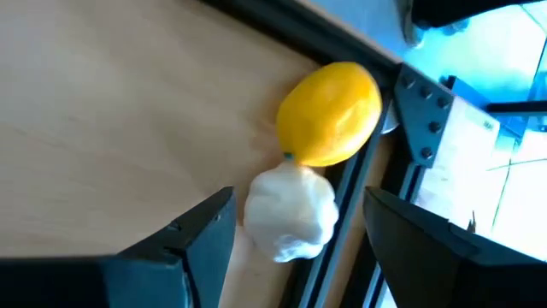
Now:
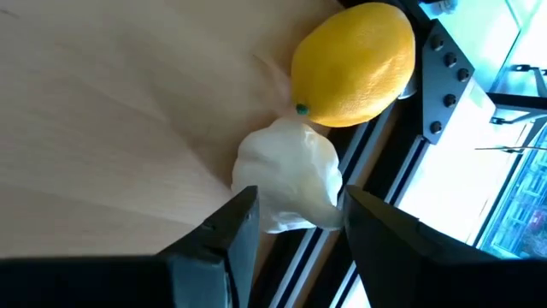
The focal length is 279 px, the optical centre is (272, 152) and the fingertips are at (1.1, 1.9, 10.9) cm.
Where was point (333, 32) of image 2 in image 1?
[303, 93]
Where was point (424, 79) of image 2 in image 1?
[403, 113]
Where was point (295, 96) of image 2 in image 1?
[281, 146]
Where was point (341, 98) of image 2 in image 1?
[316, 144]
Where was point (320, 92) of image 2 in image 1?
[300, 141]
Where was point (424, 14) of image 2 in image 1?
[389, 60]
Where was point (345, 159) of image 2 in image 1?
[341, 192]
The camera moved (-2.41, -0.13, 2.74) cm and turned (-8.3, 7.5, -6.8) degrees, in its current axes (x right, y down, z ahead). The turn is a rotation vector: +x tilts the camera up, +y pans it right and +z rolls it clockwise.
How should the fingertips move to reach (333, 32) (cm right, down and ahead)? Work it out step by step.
Match in image 1: (303, 93)
Lens distortion: small
With the camera's turn undone = (303, 93) rotated by (8.3, -7.5, 6.8) degrees = (276, 52)
Disparity in x = 276 − 333 = -57 px
Pixels from centre = 276 − 272 = 4 px
Depth = (focal length × move right − pixels from centre × move ahead) ÷ disparity = (279 × (-2.41) − 4 × 2.74) ÷ (-57) = (-672.39 − 10.96) ÷ (-57) = -683.35 ÷ (-57) = 12.0 cm
Right of the camera = (x − centre x) × depth ÷ focal length = (333 − 272) × 12.0 ÷ 279 = 2.6 cm
Down from the camera = (y − centre y) × depth ÷ focal length = (32 − 152) × 12.0 ÷ 279 = -5.2 cm
From the fingertips = (right, down, depth) − fingertips = (2.6, -5.2, 12.0) − (1.1, 1.9, 10.9) = (1.5, -7.1, 1.1) cm
Would closing now pinch that exact spot? no
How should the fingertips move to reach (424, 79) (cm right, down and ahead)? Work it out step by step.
Match in image 1: (403, 113)
Lens distortion: small
With the camera's turn undone = (403, 113) rotated by (8.3, -7.5, 6.8) degrees = (369, 87)
Disparity in x = 369 − 424 = -55 px
Pixels from centre = 369 − 272 = 97 px
Depth = (focal length × move right − pixels from centre × move ahead) ÷ disparity = (279 × (-2.41) − 97 × 2.74) ÷ (-55) = (-672.39 − 265.78) ÷ (-55) = -938.17 ÷ (-55) = 17.1 cm
Right of the camera = (x − centre x) × depth ÷ focal length = (424 − 272) × 17.1 ÷ 279 = 9.3 cm
Down from the camera = (y − centre y) × depth ÷ focal length = (79 − 152) × 17.1 ÷ 279 = -4.5 cm
From the fingertips = (right, down, depth) − fingertips = (9.3, -4.5, 17.1) − (1.1, 1.9, 10.9) = (8.2, -6.4, 6.2) cm
Would closing now pinch that exact spot? no
